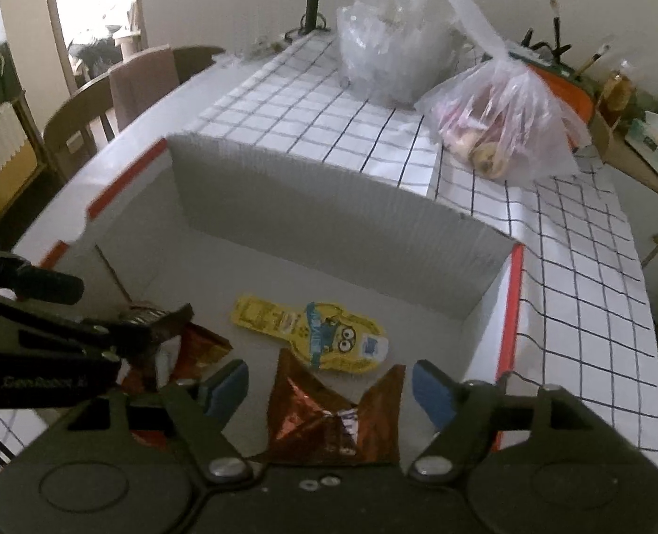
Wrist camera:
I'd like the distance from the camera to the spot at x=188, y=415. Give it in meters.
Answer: It's roughly 0.070 m from the lens.
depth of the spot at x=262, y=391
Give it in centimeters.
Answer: About 23.8 cm.
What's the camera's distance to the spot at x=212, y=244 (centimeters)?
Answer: About 31.8 cm from the camera.
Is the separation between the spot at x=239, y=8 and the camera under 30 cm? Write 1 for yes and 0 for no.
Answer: 0
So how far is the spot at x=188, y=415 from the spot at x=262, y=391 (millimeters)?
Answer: About 177 mm apart.
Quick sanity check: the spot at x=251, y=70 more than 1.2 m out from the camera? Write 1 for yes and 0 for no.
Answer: 0
